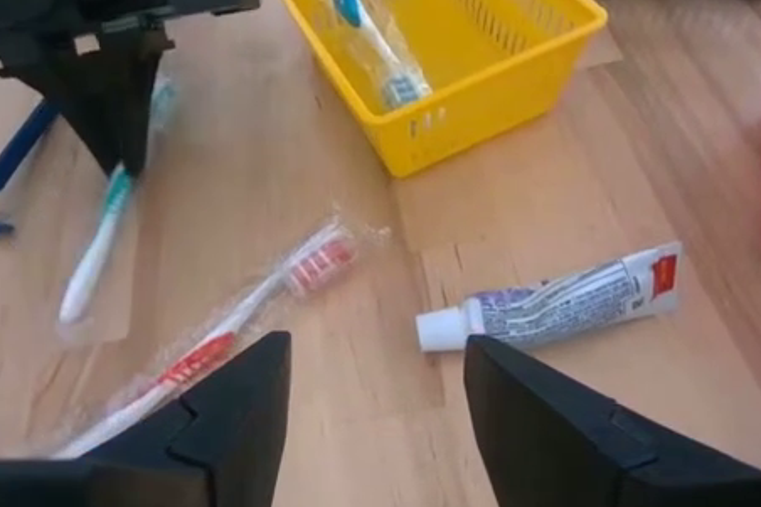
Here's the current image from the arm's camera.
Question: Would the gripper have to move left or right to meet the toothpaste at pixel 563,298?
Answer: right

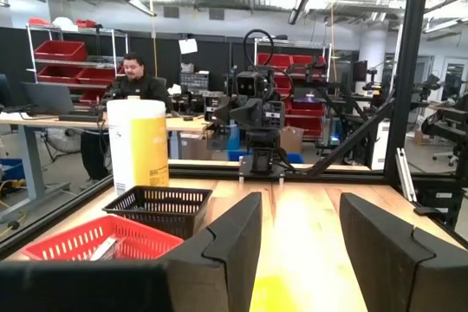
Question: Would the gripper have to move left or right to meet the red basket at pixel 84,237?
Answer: left

